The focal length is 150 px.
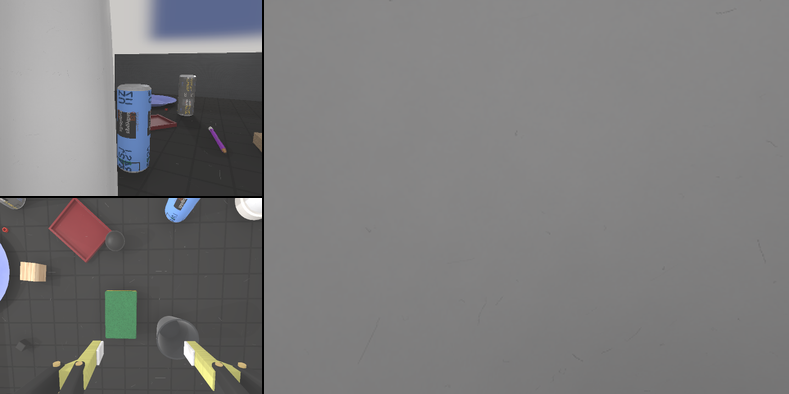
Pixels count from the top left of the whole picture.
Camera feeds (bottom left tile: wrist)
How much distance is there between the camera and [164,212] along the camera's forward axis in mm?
340

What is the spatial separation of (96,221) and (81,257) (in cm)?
8.9

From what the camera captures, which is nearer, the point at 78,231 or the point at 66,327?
the point at 78,231

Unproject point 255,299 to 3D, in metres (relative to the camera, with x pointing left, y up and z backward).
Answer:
(-0.295, -0.008, -0.352)

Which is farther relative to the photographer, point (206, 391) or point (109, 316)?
point (206, 391)

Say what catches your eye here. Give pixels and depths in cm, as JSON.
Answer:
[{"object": "ball", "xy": [114, 240], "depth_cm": 30.8}, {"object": "sponge", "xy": [121, 314], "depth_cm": 33.7}, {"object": "cup", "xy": [174, 336], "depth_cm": 36.1}, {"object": "tray", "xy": [80, 229], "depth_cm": 34.7}, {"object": "nut", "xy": [4, 229], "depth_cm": 35.4}, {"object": "block", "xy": [33, 272], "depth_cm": 32.2}]

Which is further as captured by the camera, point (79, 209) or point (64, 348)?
point (64, 348)

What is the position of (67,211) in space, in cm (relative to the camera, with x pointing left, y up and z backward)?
(14.8, 19.5, -34.4)

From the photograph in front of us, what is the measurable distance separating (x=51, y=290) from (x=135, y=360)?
271 millimetres

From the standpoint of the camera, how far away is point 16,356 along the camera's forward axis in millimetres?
384

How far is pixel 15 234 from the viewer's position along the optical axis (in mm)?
356

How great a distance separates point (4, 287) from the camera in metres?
0.350

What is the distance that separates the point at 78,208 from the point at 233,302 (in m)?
0.424

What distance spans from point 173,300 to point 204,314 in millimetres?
83

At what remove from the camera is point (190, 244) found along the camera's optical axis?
0.345 metres

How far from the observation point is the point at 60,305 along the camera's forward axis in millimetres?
368

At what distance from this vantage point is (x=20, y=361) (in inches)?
15.17

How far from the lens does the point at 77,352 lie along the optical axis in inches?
14.88
